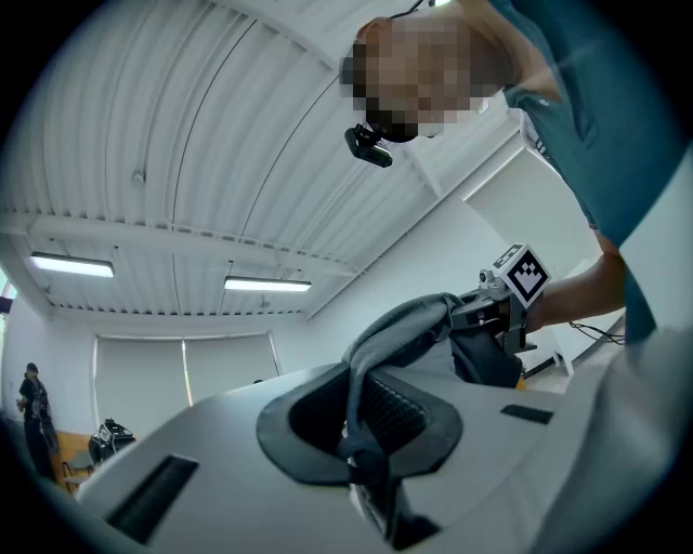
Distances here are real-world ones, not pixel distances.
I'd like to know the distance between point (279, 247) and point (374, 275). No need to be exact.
about 157 centimeters
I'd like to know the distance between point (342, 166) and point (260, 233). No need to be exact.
about 106 centimeters
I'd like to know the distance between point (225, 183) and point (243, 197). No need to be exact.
about 19 centimeters
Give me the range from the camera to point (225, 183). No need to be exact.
about 101 centimeters
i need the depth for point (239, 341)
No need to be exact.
about 261 centimeters
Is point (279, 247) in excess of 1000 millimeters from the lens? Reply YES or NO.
YES
